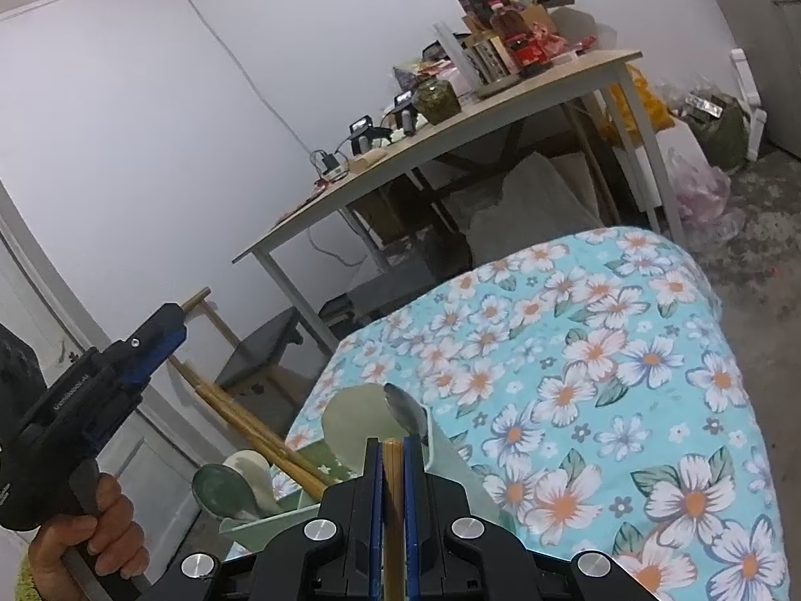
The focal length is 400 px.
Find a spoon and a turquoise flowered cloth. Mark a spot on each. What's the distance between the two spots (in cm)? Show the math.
Spoon: at (405, 408), depth ≈ 22.3 cm
Turquoise flowered cloth: at (578, 370), depth ≈ 36.5 cm
Offset across the image ≈ 17.2 cm
Depth offset = 36.5 − 22.3 = 14.2 cm
Distance = √(offset across the image² + depth offset²) = √(17.2² + 14.2²) = 22.3 cm
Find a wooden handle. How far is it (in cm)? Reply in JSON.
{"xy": [393, 556], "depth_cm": 9.6}
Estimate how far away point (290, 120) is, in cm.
211.8
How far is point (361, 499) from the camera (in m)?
0.086
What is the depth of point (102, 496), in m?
0.183
